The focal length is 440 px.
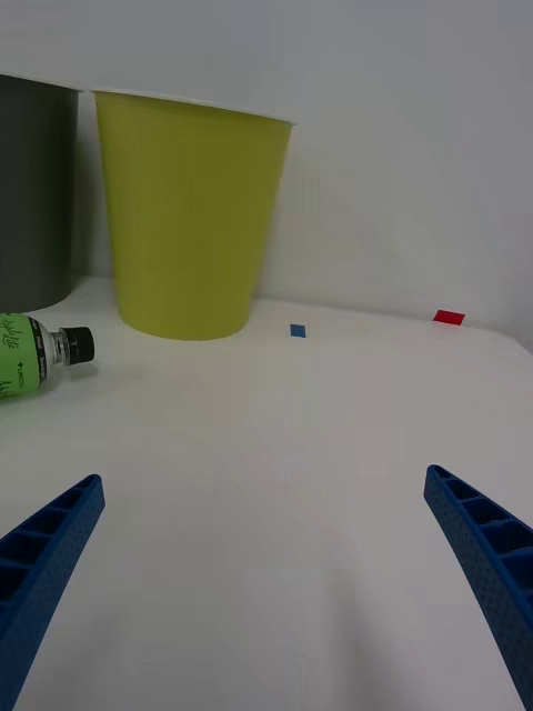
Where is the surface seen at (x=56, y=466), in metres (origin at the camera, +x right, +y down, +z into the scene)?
(-0.139, 0.073, 0.289)

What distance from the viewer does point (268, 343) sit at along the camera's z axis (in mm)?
507

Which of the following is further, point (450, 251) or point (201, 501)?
point (450, 251)

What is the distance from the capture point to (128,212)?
42.0cm

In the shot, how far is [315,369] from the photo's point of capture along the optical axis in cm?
46.8

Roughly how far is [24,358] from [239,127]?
256 millimetres

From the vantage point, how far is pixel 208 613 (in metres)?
0.216

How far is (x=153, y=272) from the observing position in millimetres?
442

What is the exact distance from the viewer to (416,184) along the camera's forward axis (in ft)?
1.855

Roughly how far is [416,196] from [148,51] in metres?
0.368

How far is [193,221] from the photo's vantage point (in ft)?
1.349

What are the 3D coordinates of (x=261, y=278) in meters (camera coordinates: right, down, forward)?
(-0.005, -0.113, 0.630)

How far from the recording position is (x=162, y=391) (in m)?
0.386

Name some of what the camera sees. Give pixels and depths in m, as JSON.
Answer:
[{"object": "light green bin", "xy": [189, 210], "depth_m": 0.405}, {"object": "gray bin", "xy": [33, 189], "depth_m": 0.431}, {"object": "bright-green plastic bottle", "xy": [23, 350], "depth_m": 0.320}]

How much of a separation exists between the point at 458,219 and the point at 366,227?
0.125m

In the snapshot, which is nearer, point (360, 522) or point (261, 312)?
point (360, 522)

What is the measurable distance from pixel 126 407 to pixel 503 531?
0.990 feet

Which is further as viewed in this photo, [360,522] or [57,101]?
[57,101]
